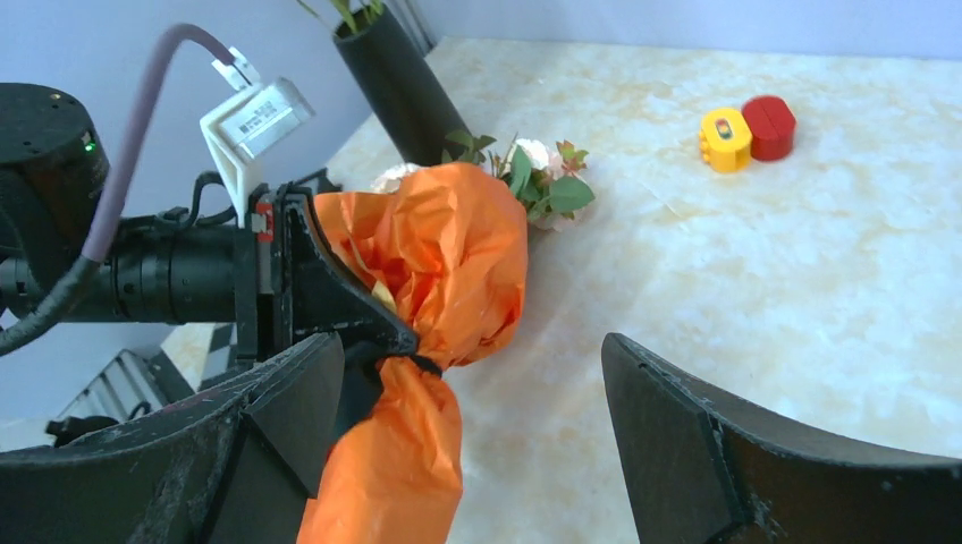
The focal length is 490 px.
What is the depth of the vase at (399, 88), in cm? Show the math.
Real span ≈ 8.2 cm
Endpoints: (371, 106), (430, 69)
Apparent span = √((430 - 371)² + (106 - 69)²) = 70 px
Distance from the camera = focal length · real span / apparent span = 490 · 8.2 / 70 = 57.4 cm
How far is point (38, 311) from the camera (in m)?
0.211
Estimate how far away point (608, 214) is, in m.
0.519
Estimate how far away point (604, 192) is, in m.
0.539
